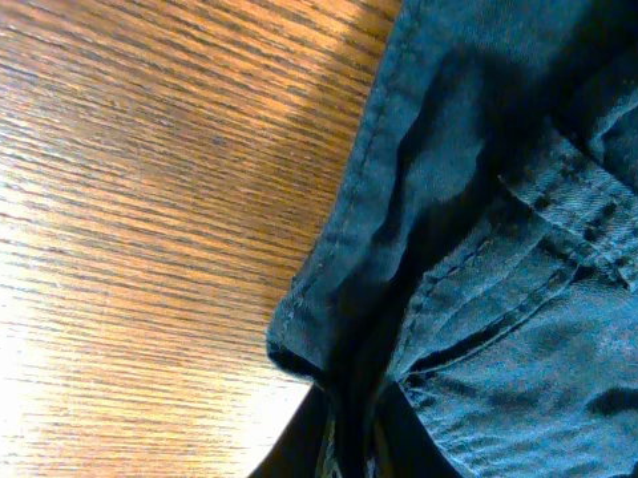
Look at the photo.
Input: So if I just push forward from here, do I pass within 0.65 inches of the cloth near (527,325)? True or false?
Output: false
